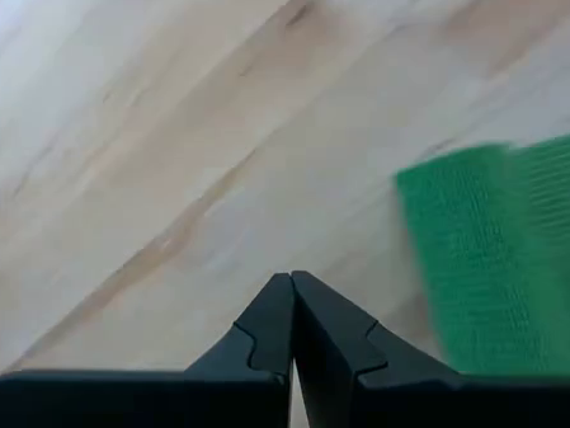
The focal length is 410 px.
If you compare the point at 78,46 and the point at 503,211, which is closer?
the point at 503,211

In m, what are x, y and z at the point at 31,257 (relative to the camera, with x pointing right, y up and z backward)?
(-0.127, -0.022, -0.194)

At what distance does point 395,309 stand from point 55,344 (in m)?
0.155

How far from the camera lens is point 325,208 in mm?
171

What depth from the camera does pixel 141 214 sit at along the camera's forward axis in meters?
0.186

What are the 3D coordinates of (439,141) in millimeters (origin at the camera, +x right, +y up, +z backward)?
(60, 28, -166)

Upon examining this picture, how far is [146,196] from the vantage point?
0.187 m

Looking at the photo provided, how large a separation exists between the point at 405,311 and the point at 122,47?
17.9 cm

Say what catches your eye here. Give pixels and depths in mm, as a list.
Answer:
- roll [510, 250]: 148 mm

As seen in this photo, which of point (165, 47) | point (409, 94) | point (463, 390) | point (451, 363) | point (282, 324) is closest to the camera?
point (463, 390)

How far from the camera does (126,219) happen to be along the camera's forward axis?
0.187 metres

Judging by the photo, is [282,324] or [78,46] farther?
[78,46]

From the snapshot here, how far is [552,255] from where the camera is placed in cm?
14.8

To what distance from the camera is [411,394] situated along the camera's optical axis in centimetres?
4.3

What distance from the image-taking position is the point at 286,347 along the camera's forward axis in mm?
65

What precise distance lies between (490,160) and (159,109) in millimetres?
141

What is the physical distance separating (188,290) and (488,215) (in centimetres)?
12.1

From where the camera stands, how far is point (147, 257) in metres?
0.182
